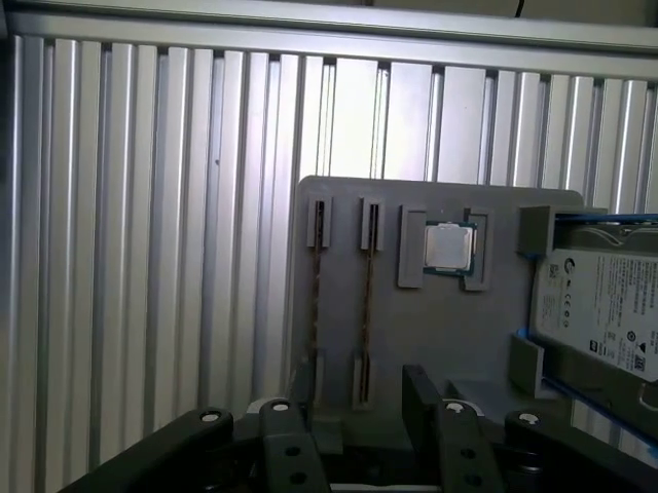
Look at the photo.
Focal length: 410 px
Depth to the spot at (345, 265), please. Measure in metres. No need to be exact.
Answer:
0.29 metres
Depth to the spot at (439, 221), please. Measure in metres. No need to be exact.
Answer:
0.29 metres
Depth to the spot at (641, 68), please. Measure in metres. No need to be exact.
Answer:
0.29 metres
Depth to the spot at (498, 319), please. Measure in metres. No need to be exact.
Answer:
0.29 metres
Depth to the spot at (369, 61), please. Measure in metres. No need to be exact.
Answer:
0.29 metres
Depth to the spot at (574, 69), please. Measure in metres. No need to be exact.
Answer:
0.29 metres
